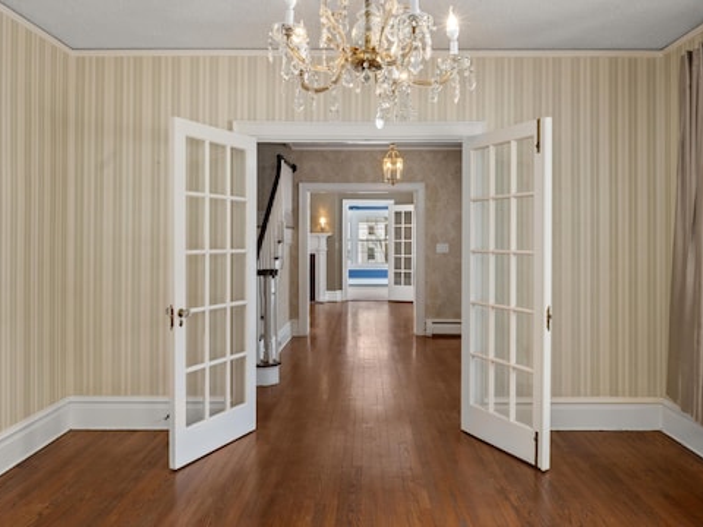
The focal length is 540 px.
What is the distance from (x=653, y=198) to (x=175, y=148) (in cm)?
337

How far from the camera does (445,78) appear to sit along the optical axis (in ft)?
7.26

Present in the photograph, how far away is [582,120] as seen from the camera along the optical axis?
396 cm

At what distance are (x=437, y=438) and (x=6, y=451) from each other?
107 inches

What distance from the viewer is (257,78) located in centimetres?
403

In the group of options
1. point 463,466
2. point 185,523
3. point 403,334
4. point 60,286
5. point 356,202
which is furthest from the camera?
point 356,202

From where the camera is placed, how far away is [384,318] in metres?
9.86

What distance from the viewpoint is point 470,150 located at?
3876 mm

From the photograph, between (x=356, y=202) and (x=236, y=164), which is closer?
(x=236, y=164)

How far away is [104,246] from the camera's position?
13.3 ft

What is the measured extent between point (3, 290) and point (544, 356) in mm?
3304

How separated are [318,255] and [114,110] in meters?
8.17

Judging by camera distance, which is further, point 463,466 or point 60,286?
point 60,286

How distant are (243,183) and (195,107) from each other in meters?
0.74

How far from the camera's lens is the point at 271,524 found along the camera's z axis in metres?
2.63

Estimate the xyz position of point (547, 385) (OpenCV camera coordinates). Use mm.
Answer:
(1185, 740, 3241)

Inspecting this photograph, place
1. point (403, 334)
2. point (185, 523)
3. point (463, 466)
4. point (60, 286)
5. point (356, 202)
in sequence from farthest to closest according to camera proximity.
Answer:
point (356, 202)
point (403, 334)
point (60, 286)
point (463, 466)
point (185, 523)

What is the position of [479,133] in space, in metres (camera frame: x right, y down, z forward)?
(0.94, -0.95, 3.92)

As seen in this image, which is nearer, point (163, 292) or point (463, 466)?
point (463, 466)

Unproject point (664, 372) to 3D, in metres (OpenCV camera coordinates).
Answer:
(2.31, 0.81, 3.94)

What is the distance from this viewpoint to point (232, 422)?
12.3 ft

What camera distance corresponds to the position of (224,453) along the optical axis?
11.6ft

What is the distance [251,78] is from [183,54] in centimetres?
52
